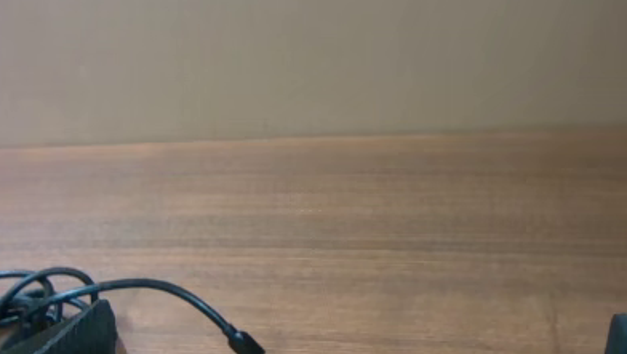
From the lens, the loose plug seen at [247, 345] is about 0.333m away.
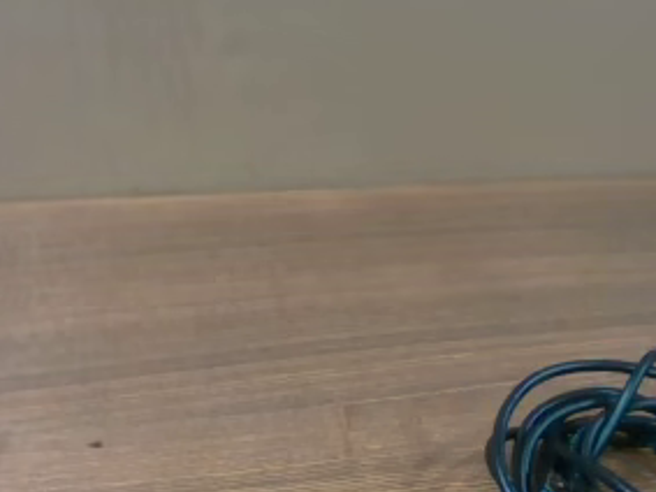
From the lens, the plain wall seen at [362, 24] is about 0.586m away.
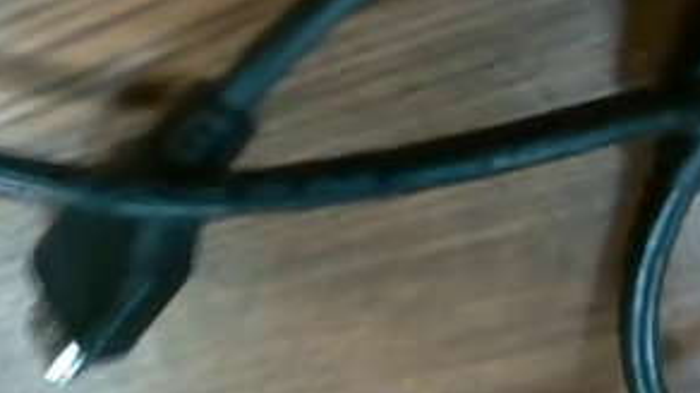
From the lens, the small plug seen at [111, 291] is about 0.113m away.
